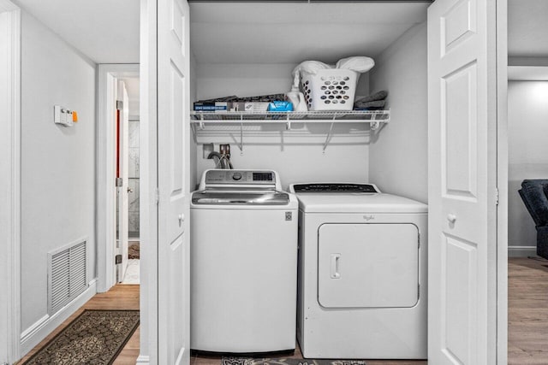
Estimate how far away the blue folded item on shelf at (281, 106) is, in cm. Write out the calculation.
Edges: (267, 106), (293, 106)
True size: about 18.0 cm
Size in pixels = 293 - 267 = 26 px
Focal length: about 350 px
Distance from the camera = focal length * true size / size in pixels = 350 * 18.0 / 26 = 242.3 cm
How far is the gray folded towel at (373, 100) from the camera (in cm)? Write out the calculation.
Edges: (354, 102), (386, 100)
True size: about 23.3 cm
Size in pixels = sqrt((386 - 354)^2 + (102 - 100)^2) = 32 px
Distance from the camera = focal length * true size / size in pixels = 350 * 23.3 / 32 = 254.8 cm
